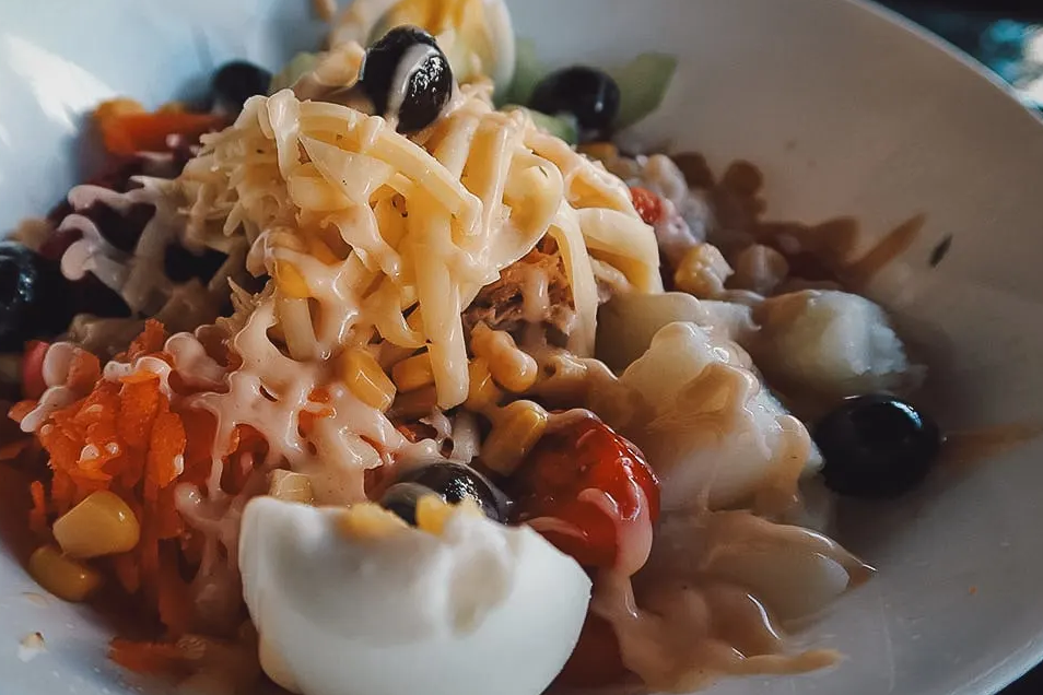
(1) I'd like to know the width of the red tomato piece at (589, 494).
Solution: That'd be about 2.5 cm.
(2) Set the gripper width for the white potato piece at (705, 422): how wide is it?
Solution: Just about 2.8 cm.
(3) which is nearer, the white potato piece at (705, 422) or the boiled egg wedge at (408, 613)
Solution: The boiled egg wedge is closer.
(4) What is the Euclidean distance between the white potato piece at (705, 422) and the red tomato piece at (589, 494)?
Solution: I'd say 2.6 cm.
